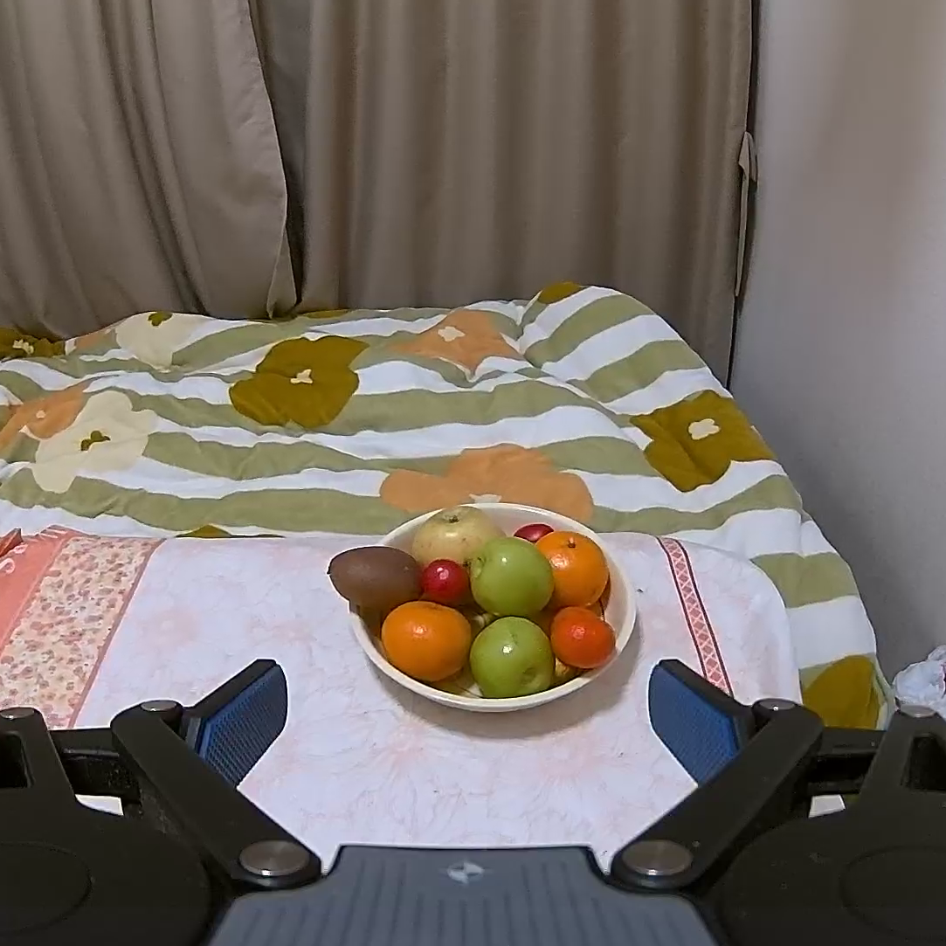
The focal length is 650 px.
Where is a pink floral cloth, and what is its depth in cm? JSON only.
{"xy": [314, 729], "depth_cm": 40.0}
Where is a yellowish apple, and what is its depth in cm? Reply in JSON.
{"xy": [456, 533], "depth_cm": 45.2}
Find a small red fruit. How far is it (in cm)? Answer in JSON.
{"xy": [445, 583], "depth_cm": 42.1}
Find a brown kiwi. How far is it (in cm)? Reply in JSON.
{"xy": [377, 576], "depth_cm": 42.5}
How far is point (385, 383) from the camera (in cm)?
104.2
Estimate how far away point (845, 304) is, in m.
0.949
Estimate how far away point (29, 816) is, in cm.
5.5
